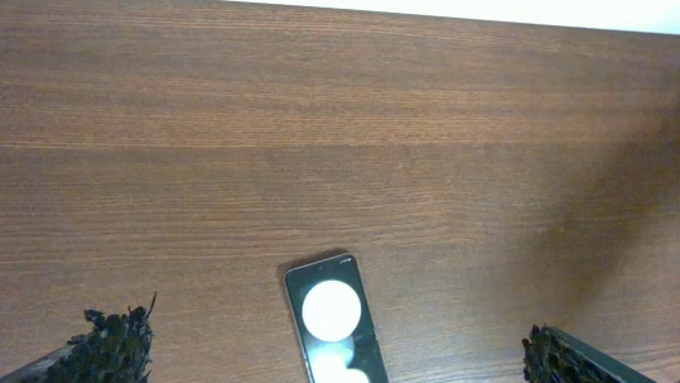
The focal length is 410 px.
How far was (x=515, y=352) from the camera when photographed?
16.94 inches

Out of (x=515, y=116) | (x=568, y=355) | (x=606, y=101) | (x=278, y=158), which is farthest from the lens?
(x=606, y=101)

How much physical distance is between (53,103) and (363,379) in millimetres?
376

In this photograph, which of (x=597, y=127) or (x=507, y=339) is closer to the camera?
(x=507, y=339)

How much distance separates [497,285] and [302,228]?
22.0 cm

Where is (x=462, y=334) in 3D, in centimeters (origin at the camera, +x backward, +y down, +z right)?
(-41.9, 14.8, 12.7)

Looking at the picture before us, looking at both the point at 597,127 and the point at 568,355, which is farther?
the point at 597,127

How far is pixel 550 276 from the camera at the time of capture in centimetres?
45.3

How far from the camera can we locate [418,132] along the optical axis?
0.440 m

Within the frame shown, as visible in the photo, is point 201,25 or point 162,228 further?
point 201,25

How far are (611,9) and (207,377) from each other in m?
0.594

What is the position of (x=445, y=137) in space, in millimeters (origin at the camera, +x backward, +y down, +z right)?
(-447, -59, 115)

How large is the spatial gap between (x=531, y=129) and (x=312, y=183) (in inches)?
10.56

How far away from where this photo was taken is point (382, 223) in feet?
1.366

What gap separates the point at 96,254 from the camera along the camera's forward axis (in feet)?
1.157

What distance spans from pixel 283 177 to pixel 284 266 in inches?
3.33

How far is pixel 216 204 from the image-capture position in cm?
38.2

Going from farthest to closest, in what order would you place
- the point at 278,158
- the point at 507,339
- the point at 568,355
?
1. the point at 507,339
2. the point at 278,158
3. the point at 568,355

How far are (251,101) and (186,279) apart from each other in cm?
17.8

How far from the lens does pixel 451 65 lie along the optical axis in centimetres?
46.1

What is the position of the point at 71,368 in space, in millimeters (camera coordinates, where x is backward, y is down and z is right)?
(-71, 31, -47)

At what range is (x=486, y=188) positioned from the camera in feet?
1.474

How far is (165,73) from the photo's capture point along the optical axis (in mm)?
388
